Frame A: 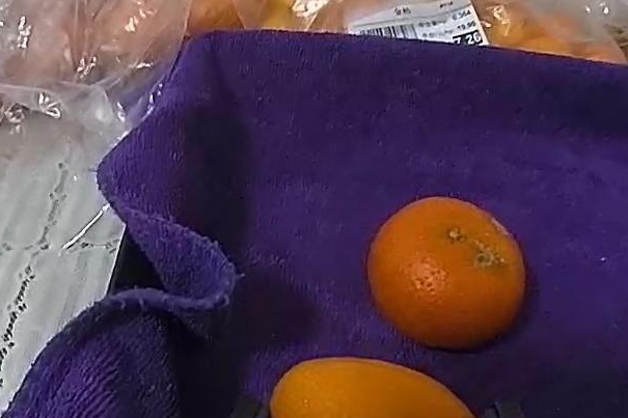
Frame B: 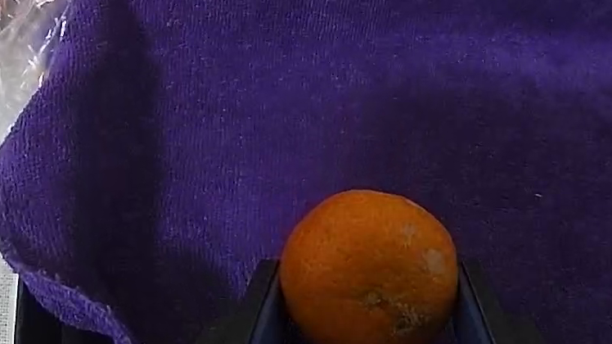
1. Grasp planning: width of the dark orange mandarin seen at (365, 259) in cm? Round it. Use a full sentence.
A gripper closing on the dark orange mandarin seen at (365, 259) needs an opening of about 4 cm.
